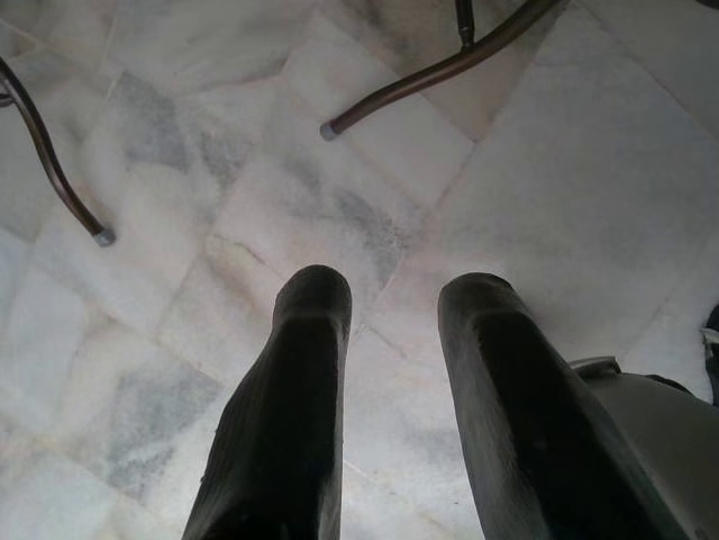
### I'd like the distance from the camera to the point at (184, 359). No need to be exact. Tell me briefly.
Maybe 722 millimeters.

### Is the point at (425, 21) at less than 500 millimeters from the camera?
no

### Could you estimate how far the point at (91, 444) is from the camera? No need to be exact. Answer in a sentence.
The depth is 749 millimeters.

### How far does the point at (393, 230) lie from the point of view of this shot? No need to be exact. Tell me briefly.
About 665 millimeters from the camera.

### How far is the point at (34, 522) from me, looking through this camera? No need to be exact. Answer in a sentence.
It's 770 millimeters away.

